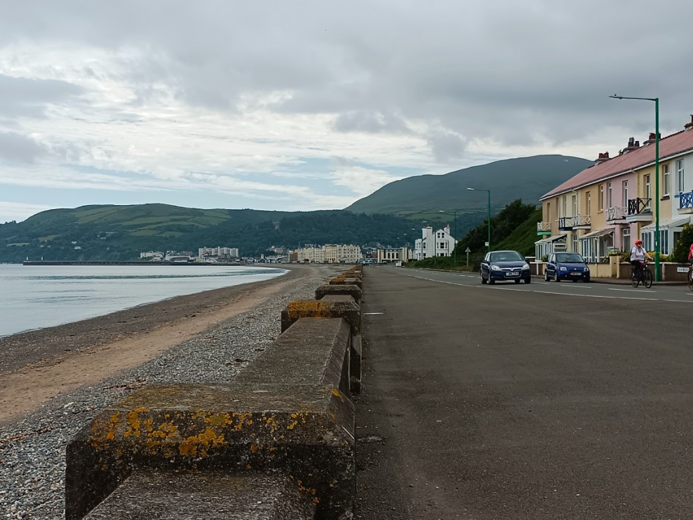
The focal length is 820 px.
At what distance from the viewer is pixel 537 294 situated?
77.0 ft

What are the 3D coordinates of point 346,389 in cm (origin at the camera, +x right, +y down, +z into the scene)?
(0, 92, 580)

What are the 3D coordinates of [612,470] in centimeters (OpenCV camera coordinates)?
(147, 117, 468)

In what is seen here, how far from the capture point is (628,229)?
48.8 m

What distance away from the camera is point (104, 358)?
14.3 metres

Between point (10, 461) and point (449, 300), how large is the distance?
1728 centimetres

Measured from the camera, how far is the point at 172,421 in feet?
9.39

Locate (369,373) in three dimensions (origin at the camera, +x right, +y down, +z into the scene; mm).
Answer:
(234, 1211, 8763)

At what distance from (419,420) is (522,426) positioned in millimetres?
775

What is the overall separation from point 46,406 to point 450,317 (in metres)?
9.18

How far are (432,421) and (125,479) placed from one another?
3.72 m

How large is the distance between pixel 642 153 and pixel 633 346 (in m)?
43.0

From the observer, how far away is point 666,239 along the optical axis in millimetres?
42509

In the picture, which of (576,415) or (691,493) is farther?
(576,415)

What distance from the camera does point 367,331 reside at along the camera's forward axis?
13.8m

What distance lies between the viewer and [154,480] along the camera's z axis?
8.76 ft

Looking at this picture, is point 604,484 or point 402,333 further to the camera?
point 402,333

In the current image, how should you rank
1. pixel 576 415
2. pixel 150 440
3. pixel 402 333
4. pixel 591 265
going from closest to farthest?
pixel 150 440 < pixel 576 415 < pixel 402 333 < pixel 591 265

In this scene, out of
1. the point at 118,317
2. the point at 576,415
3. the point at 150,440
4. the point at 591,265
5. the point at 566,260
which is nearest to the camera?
the point at 150,440

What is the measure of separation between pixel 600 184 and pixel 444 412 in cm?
5124

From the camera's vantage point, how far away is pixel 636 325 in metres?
13.1

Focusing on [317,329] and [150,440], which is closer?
[150,440]

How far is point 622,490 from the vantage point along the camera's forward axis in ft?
14.2
